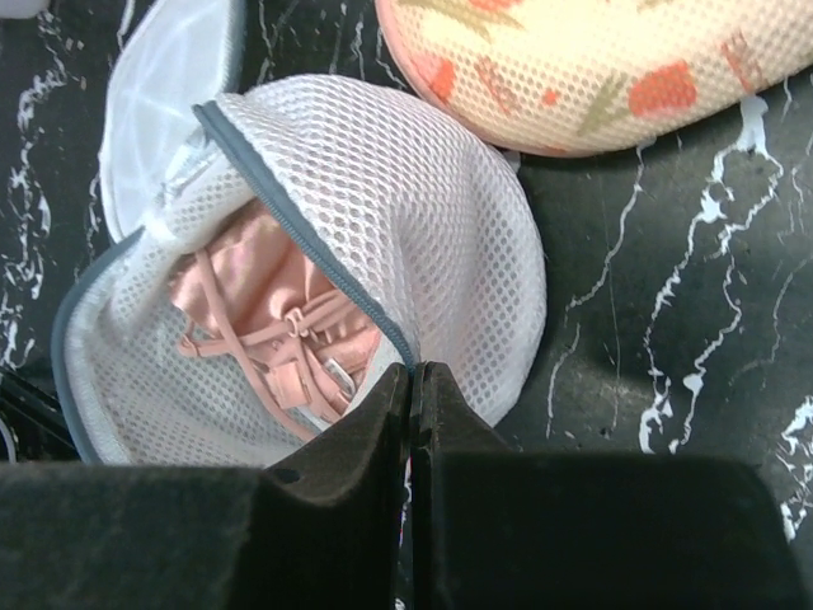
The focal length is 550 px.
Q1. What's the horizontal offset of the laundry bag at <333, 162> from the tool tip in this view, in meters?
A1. left 0.023 m

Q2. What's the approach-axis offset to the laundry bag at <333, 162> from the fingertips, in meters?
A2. about 0.052 m

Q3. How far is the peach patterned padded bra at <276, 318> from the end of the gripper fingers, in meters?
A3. about 0.104 m

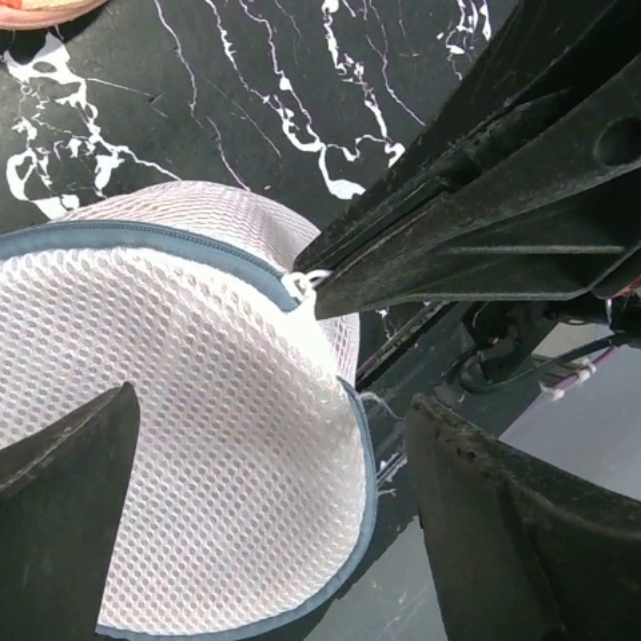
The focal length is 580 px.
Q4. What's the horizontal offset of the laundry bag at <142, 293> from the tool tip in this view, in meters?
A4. left 0.030 m

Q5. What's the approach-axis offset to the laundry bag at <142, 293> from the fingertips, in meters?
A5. about 0.013 m

